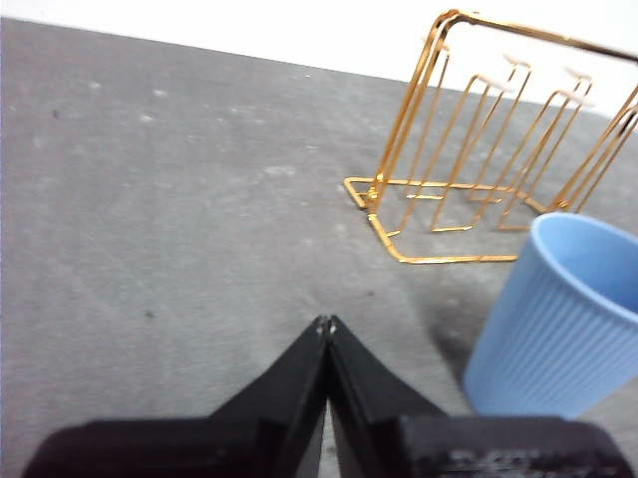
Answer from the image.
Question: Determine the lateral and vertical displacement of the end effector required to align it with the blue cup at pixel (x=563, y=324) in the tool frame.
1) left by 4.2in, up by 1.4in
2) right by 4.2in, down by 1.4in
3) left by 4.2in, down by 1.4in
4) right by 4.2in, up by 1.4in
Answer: 2) right by 4.2in, down by 1.4in

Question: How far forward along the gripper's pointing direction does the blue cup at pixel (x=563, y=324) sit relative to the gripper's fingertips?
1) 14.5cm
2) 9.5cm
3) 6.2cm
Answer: 3) 6.2cm

